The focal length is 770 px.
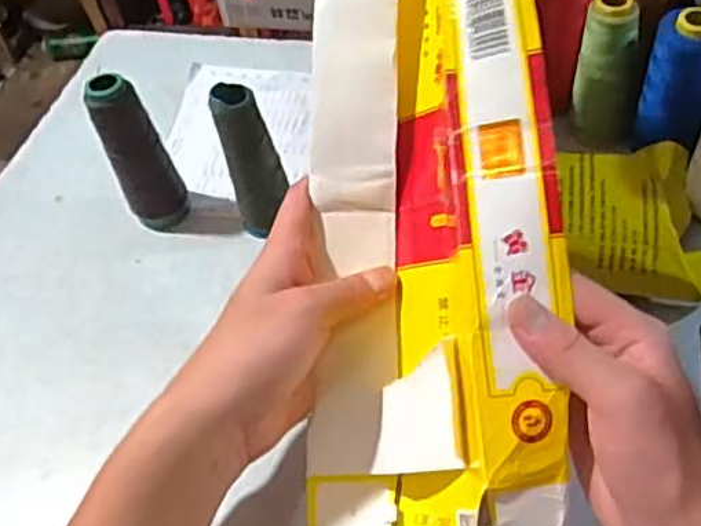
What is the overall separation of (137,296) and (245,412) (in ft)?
0.609

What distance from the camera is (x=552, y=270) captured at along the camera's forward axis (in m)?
0.323

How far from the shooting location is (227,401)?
0.343 meters

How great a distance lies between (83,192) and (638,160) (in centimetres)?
38.9

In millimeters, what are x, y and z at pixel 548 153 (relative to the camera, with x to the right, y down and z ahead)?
(85, -47, 321)

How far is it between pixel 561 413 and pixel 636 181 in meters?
0.185

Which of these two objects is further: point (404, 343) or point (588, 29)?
point (588, 29)

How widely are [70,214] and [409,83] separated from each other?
0.947 feet

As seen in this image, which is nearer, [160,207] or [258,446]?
[258,446]

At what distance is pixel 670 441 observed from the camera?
0.934 ft

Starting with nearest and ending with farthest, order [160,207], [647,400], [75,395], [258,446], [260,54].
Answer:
[647,400]
[258,446]
[75,395]
[160,207]
[260,54]

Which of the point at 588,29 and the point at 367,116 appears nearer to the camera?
the point at 367,116

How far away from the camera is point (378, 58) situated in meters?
0.396

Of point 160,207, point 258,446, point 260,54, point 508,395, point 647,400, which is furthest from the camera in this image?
point 260,54

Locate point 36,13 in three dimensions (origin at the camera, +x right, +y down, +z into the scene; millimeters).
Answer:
(-842, -681, 2159)

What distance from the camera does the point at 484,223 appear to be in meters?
0.328

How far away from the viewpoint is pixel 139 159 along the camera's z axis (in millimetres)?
503

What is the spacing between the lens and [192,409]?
34.0cm

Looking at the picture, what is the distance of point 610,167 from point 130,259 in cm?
31.7

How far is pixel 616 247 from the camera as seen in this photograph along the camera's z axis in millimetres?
429

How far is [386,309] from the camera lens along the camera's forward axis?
398mm

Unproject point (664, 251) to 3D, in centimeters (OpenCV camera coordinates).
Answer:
(18.1, -0.7, 42.6)

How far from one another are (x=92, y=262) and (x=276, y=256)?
0.206 meters
